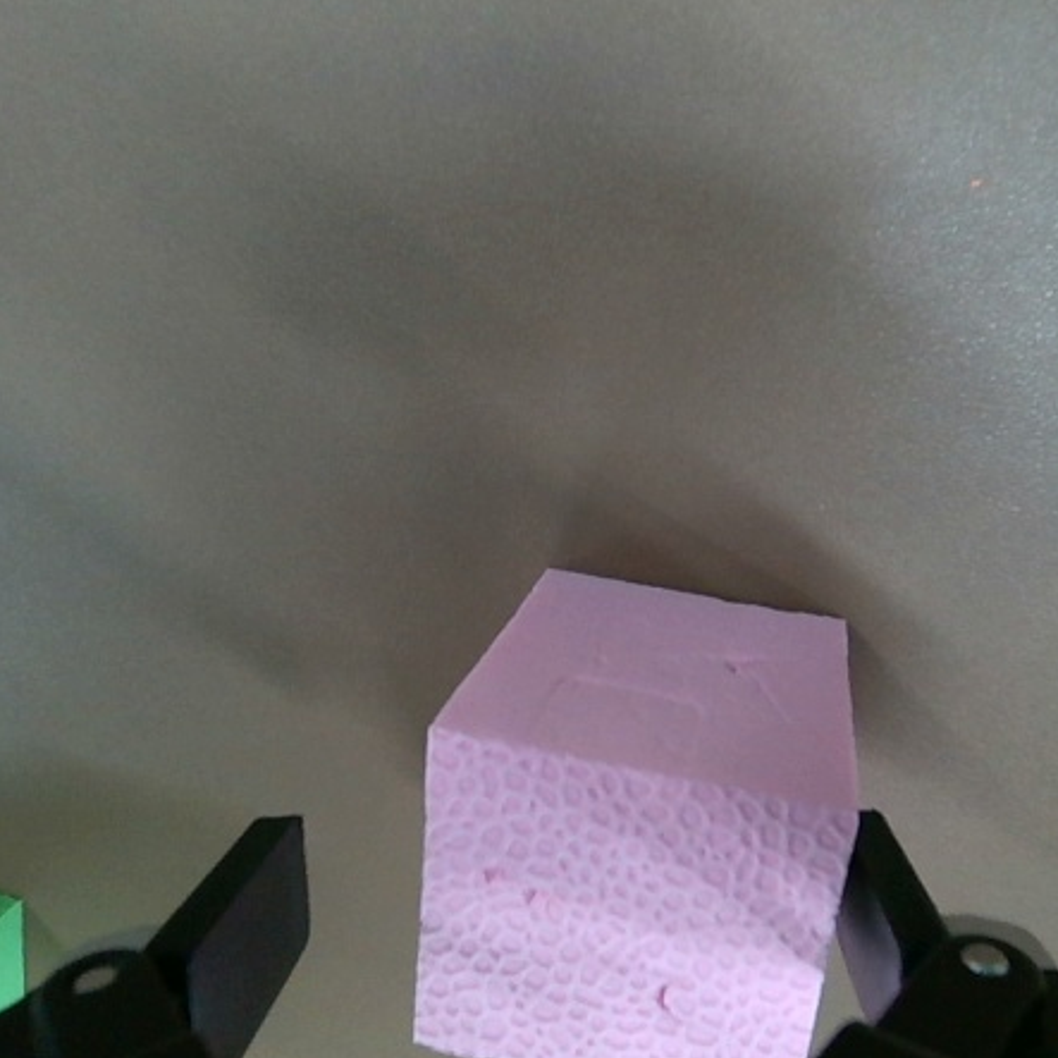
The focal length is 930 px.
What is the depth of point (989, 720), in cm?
17.7
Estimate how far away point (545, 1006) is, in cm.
13.3
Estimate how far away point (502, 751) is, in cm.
12.4
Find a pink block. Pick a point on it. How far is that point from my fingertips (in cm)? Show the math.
Where the fingertips would meet: pixel (571, 832), depth ~ 16.4 cm
Pink block: pixel (643, 789), depth ~ 12.1 cm
Forward = object depth - fingertip depth = 12.1 - 16.4 = -4.3 cm
Right of the fingertips ~ 1.2 cm
Down from the fingertips ~ -2.1 cm
Straight-line distance = sqrt(forward**2 + right**2 + down**2) = sqrt((-4.3)**2 + 1.2**2 + (-2.1)**2) = 4.9 cm
